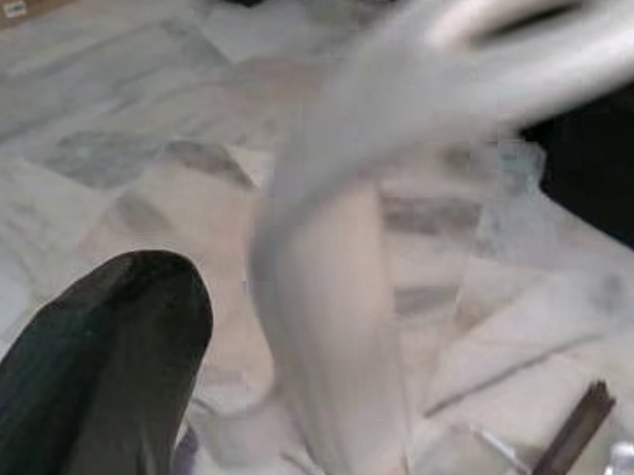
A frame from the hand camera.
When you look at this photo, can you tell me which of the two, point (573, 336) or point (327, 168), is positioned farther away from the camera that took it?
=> Point (573, 336)
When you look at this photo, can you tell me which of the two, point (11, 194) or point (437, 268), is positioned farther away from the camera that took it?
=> Point (11, 194)
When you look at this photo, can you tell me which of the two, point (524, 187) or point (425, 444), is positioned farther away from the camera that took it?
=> Point (524, 187)
